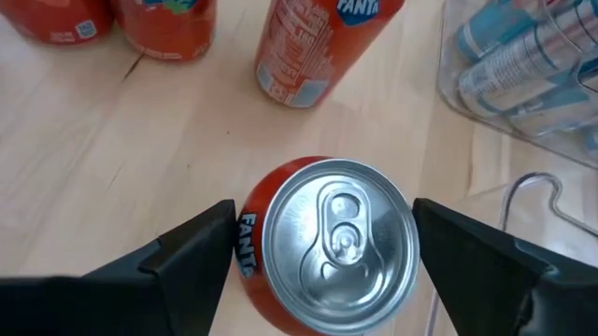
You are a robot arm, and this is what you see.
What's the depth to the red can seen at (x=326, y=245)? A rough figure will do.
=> 87 millimetres
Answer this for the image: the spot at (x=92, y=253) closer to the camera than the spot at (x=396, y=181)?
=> yep
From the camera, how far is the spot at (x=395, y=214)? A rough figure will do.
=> 95 millimetres
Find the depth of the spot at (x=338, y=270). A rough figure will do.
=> 86 millimetres
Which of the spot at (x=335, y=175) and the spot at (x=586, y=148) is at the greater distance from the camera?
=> the spot at (x=586, y=148)
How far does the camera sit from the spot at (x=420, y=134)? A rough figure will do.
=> 260 millimetres
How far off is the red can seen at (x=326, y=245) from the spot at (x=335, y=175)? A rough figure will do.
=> 22 millimetres
